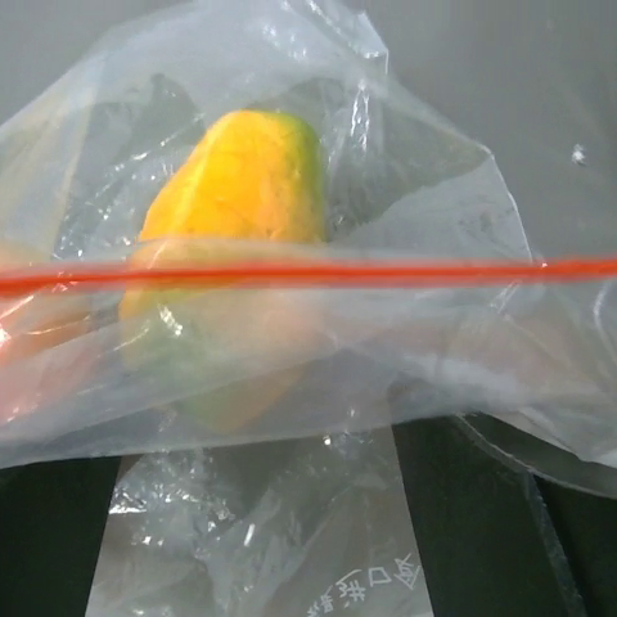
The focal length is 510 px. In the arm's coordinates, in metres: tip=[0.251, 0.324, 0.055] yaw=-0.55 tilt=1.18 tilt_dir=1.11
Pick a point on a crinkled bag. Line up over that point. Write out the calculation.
Crinkled bag: pixel (437, 321)
Spot straight below the gripper: (280, 398)
Error right in the picture ~ 0.058 m
Error up in the picture ~ 0.025 m
Picture right, in the arm's axes = (cos(yaw), sin(yaw)) = (cos(-0.55), sin(-0.55)) = (0.853, -0.523)
Picture up, in the arm's axes = (-sin(yaw), cos(yaw)) = (0.523, 0.853)
Move = error right * picture right + error up * picture up = 0.058 * (0.853, -0.523) + 0.025 * (0.523, 0.853) = (0.063, -0.009) m
Target = tip + move = (0.251, 0.324) + (0.063, -0.009) = (0.314, 0.315) m
Length of the move = sqrt(0.063**2 + (-0.009)**2) = 0.064 m
Lined up before the move (within 0.02 m)? 0.064 >= 0.02, so no
